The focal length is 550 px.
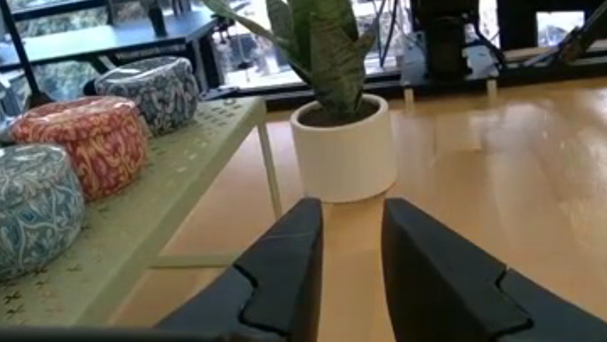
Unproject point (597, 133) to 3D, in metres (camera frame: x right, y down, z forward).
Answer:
(0.297, -0.038, 0.551)

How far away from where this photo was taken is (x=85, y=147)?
0.257m

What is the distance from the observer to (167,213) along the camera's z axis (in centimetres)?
24.5

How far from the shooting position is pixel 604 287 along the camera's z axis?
1.160 feet

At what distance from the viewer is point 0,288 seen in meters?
0.206

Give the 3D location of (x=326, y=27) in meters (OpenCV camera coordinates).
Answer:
(0.018, -0.117, 0.436)

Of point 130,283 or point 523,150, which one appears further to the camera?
point 523,150

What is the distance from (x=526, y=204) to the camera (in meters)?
0.457

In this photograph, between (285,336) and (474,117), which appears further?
(474,117)

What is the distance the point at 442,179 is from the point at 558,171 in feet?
0.338

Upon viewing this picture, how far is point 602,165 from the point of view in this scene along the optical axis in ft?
1.616

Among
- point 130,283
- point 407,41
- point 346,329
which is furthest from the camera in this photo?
point 407,41

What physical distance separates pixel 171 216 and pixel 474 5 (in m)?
0.542

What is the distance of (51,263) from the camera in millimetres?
217

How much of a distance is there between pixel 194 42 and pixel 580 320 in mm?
2346

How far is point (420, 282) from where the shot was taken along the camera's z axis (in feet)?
0.266

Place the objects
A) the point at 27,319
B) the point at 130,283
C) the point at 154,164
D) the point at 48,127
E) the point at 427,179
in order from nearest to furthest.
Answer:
the point at 27,319
the point at 130,283
the point at 48,127
the point at 154,164
the point at 427,179

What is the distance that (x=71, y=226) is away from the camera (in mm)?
225

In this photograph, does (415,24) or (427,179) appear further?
(415,24)

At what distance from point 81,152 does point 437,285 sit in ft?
0.725

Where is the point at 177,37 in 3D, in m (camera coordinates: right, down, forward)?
(-0.505, -0.536, 2.152)

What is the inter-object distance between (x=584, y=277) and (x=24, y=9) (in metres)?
3.604

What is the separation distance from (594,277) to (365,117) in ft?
0.769
